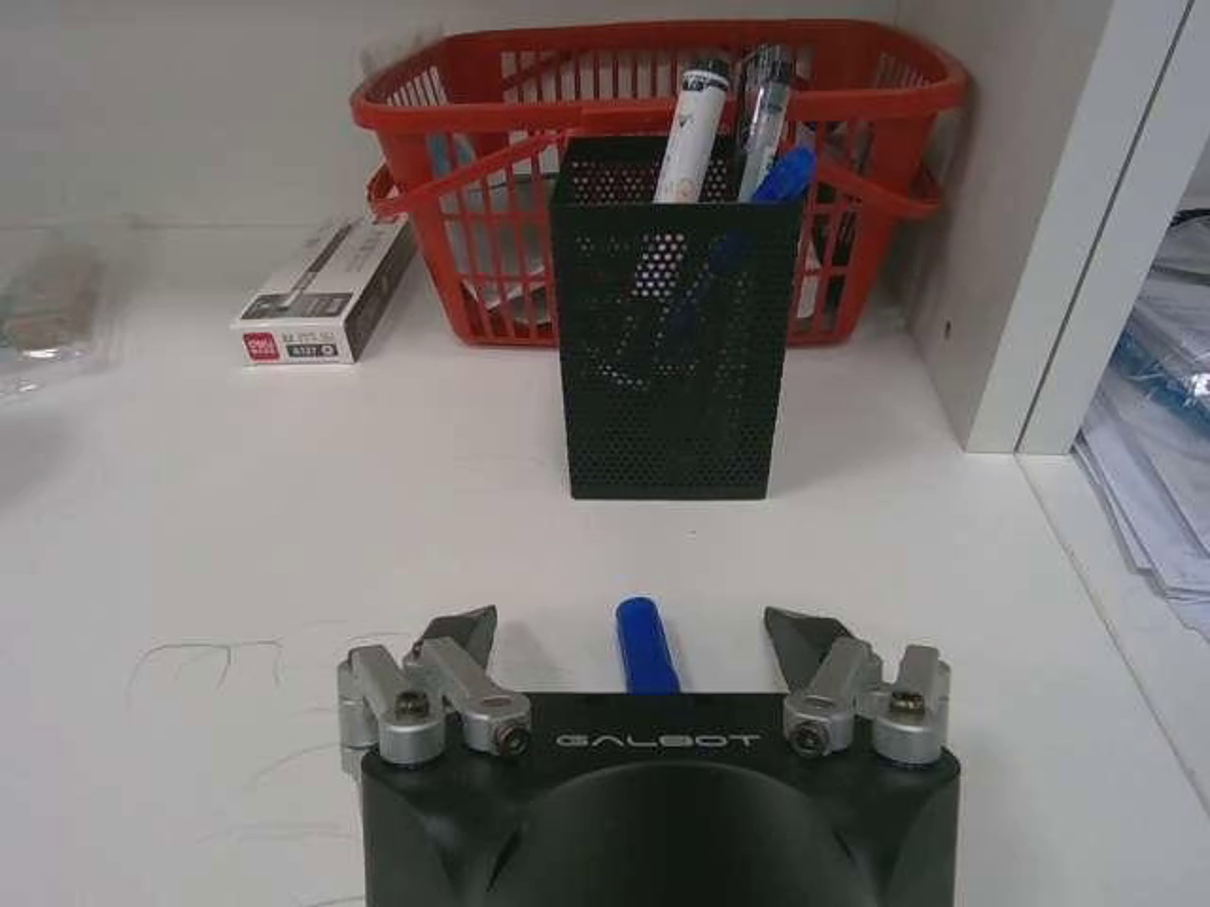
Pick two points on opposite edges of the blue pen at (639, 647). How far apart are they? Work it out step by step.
Physical size ≈ 1.3 cm
Opposite edges: (621, 651), (667, 642)
Size in pixels = √((667 − 621)² + (651 − 642)²) = 47 px
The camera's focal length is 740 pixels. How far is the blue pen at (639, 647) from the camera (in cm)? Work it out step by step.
Distance = focal length × physical size / size in pixels = 740 × 1.3 / 47 = 20.5 cm
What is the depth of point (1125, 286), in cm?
23.6
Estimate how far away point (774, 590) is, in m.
0.236
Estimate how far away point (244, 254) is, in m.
0.478
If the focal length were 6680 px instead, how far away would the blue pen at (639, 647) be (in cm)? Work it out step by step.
Distance = focal length × physical size / size in pixels = 6680 × 1.3 / 47 = 184.8 cm
